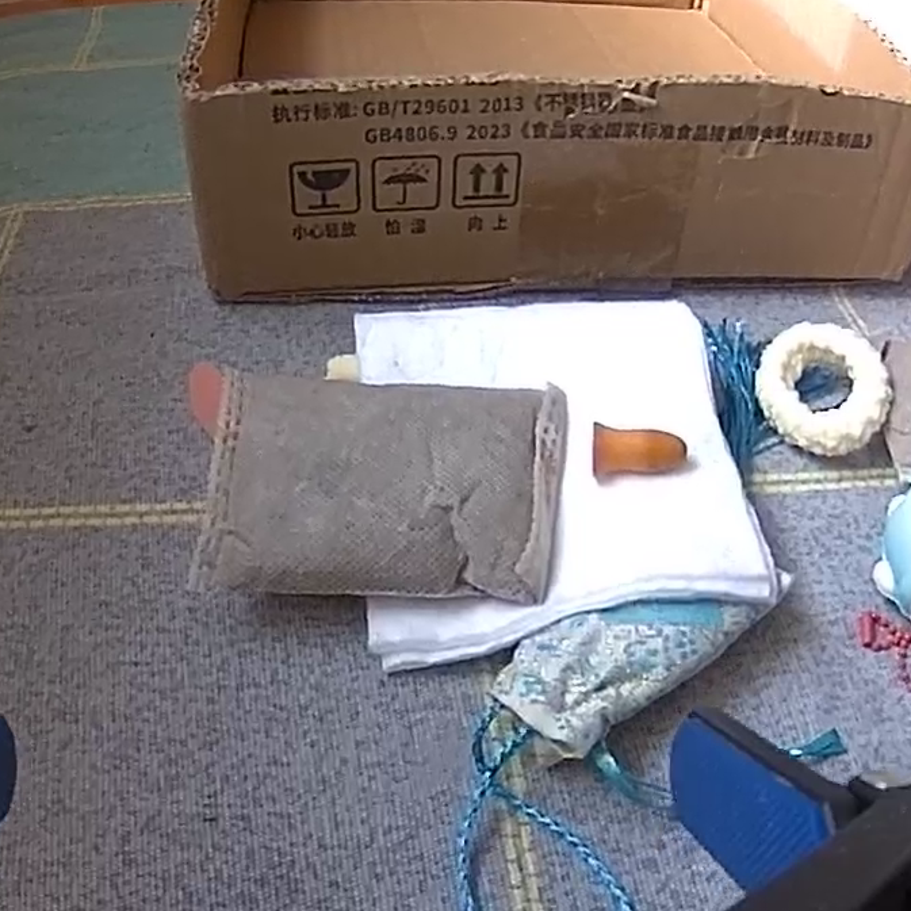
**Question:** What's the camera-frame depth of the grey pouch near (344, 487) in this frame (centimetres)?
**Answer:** about 23.3 centimetres

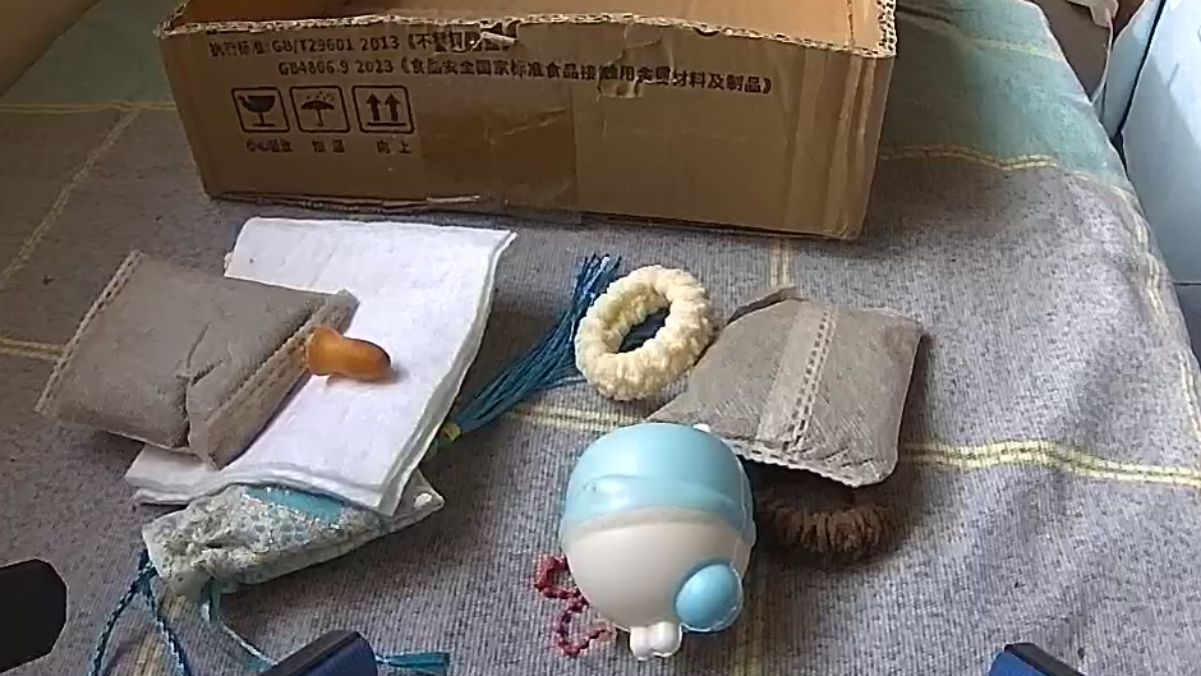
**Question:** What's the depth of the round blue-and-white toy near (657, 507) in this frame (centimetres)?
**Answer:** about 20.6 centimetres

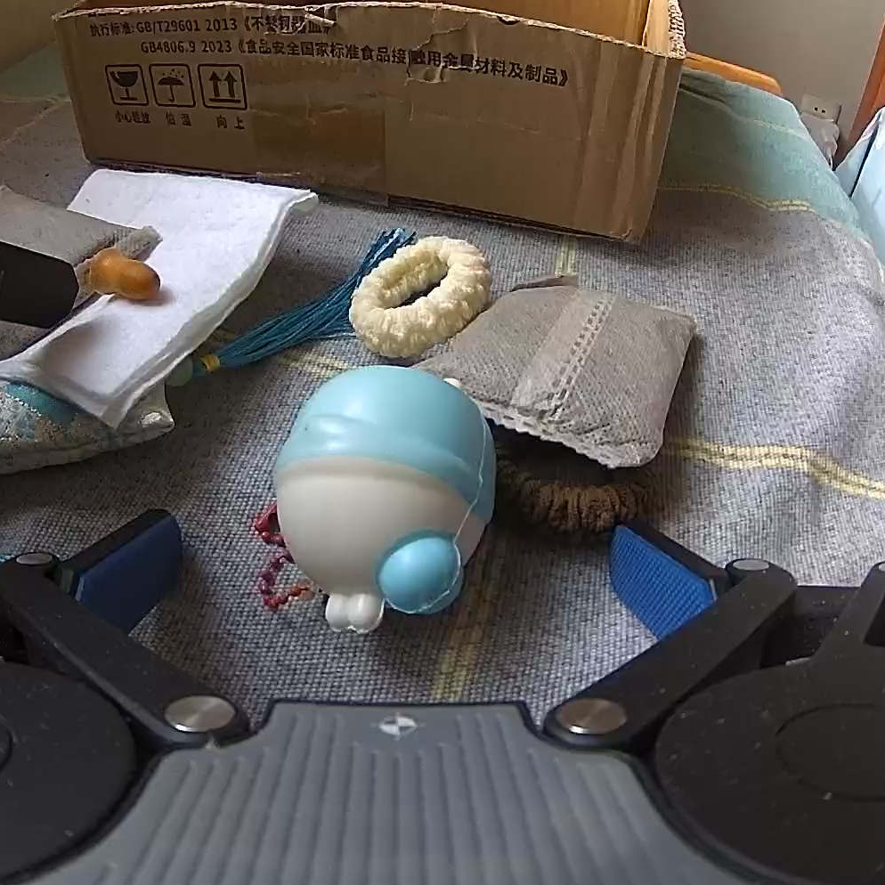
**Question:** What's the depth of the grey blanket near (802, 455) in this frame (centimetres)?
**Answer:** about 16.3 centimetres

